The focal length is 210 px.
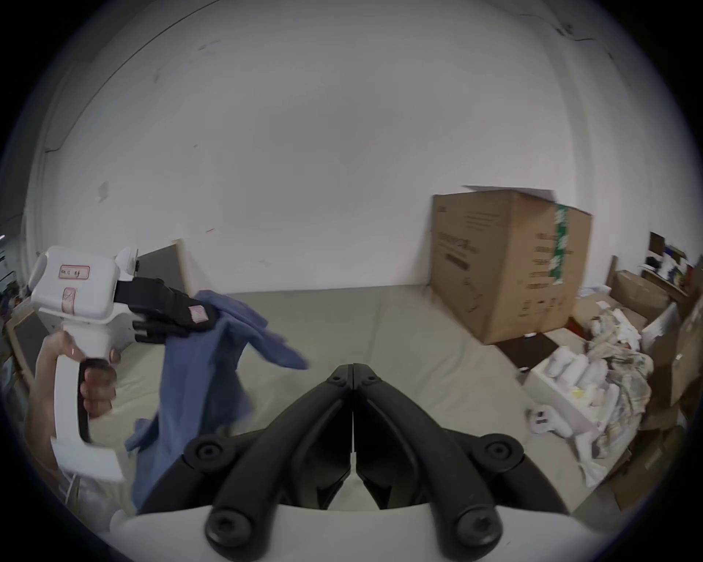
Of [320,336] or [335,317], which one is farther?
[335,317]

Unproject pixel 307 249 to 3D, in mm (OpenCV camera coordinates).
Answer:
(-233, -169, 1071)

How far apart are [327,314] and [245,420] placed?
0.536 meters

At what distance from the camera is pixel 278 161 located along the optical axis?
91.2 centimetres

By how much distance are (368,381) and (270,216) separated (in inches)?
42.84

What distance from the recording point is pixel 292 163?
3.013ft

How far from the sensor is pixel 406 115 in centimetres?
82.8

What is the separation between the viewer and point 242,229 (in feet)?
3.364

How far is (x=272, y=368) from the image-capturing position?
54.2 cm

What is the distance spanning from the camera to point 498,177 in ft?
3.022

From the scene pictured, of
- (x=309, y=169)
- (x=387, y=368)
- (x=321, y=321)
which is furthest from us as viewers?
(x=309, y=169)

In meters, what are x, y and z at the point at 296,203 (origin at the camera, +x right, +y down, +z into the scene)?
(-0.281, -0.395, 0.991)

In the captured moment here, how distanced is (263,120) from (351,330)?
3.716ft

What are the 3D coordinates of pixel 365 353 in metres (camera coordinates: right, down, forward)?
(0.042, 0.219, 0.606)

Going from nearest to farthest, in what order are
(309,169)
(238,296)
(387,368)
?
(387,368), (309,169), (238,296)

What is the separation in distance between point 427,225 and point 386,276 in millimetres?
353

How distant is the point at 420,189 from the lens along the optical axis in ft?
3.194

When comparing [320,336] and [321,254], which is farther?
[321,254]

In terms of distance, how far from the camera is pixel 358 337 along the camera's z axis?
68.9 cm

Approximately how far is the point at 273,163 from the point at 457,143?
98.3 cm

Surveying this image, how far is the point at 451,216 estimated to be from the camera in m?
0.816

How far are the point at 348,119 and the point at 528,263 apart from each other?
1.007 meters

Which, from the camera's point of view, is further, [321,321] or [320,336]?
[321,321]
